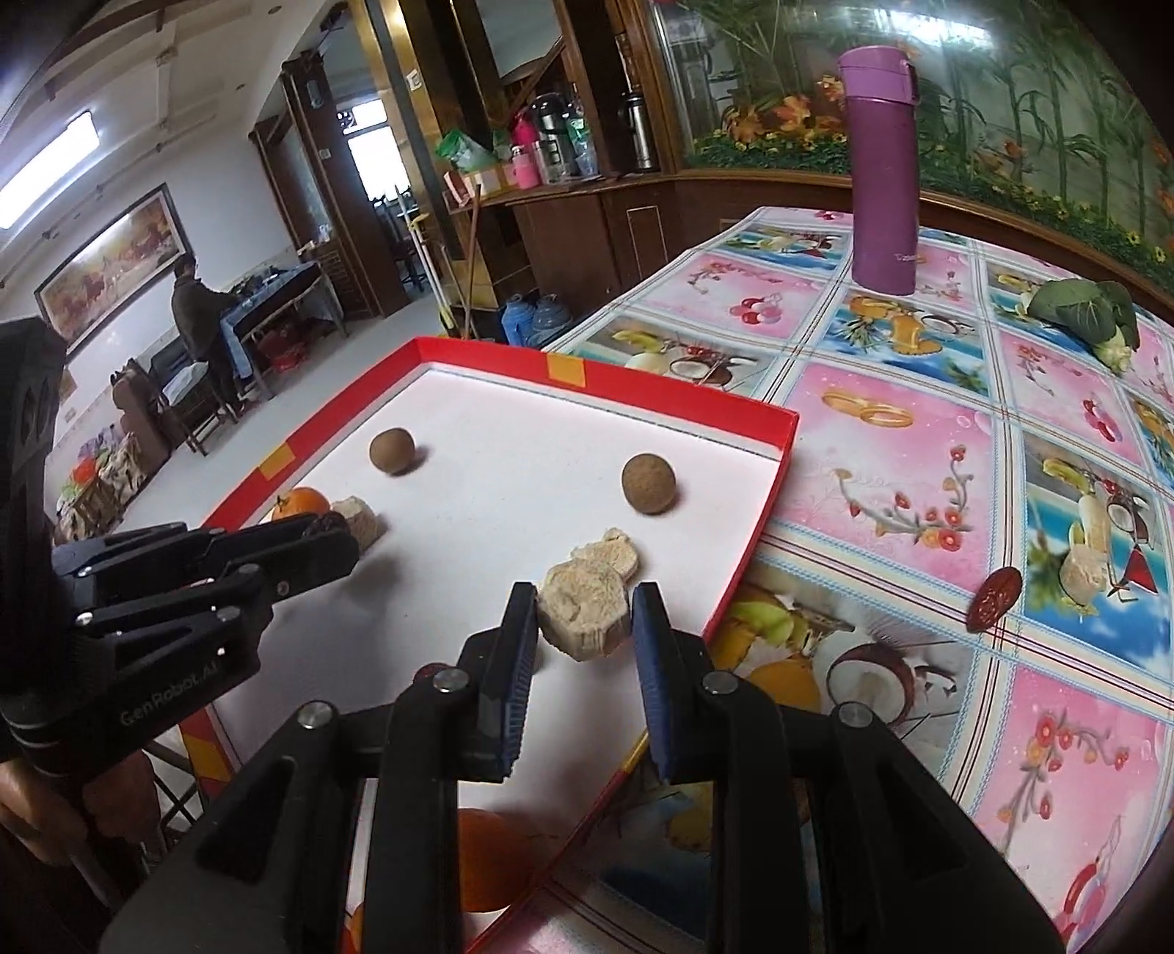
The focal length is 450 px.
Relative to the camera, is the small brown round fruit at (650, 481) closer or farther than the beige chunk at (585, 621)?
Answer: farther
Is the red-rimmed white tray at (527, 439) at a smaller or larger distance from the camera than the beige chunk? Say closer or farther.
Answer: farther
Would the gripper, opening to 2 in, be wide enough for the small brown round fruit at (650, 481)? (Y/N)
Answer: Y
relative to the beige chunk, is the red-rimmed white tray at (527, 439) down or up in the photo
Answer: up
